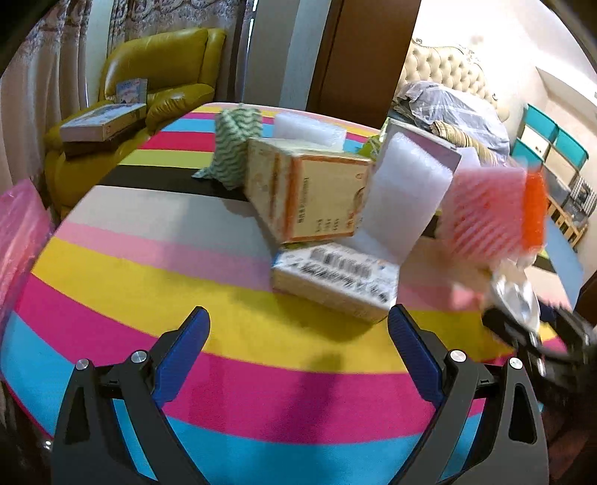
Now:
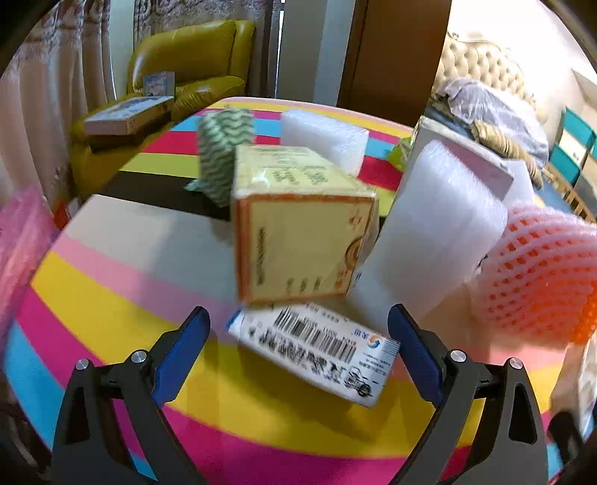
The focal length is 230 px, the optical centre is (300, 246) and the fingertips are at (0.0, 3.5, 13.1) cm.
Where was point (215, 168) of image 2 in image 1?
[231, 154]
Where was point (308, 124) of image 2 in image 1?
[300, 124]
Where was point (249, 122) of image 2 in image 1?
[258, 119]
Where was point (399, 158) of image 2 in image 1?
[369, 152]
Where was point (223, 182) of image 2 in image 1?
[234, 167]
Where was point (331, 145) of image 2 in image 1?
[321, 140]
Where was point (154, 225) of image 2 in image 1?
[168, 206]
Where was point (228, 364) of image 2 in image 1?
[264, 303]
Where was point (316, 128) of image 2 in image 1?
[308, 126]
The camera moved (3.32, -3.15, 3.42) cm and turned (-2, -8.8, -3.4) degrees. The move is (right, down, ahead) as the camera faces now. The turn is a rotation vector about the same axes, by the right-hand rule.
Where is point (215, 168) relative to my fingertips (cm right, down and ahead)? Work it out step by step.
Same point in image 1: (231, 154)
Lens distortion: small
With the camera's turn undone = (231, 154) rotated by (2, 8.8, 3.4) degrees = (273, 145)
Shift in x = 273 - 215 = 58 px
Pixels from centre = 273 - 300 = -27 px
Depth = (focal length * move right - pixels from centre * move ahead) / shift = (230 * 3.32 - (-27) * 3.42) / 58 = (763.6 - (-92.34)) / 58 = 855.94 / 58 = 14.8 cm
Right of the camera ~ -6.0 cm
Down from the camera ~ -5.5 cm
Offset = (right, down, depth) - fingertips = (-6.0, -5.5, 14.8) - (0.0, 3.5, 13.1) = (-6.0, -9.0, 1.7) cm
If I closed now, would that point be between the fingertips? no
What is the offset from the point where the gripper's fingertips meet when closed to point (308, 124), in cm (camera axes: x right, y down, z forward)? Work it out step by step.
Same point in image 1: (300, 124)
Lens distortion: large, but it mostly cancels out here
With the camera's turn undone = (300, 124) rotated by (2, 8.8, 3.4) degrees = (344, 113)
Shift in x = 344 - 308 = 36 px
Pixels from centre = 344 - 300 = 44 px
Depth = (focal length * move right - pixels from centre * move ahead) / shift = (230 * 3.32 - 44 * 3.42) / 36 = (763.6 - 150.48) / 36 = 613.12 / 36 = 17.0 cm
Right of the camera ~ 0.6 cm
Down from the camera ~ -10.0 cm
Offset = (right, down, depth) - fingertips = (0.6, -10.0, 17.0) - (0.0, 3.5, 13.1) = (0.6, -13.5, 3.9) cm
If I closed now, would that point be between the fingertips? no
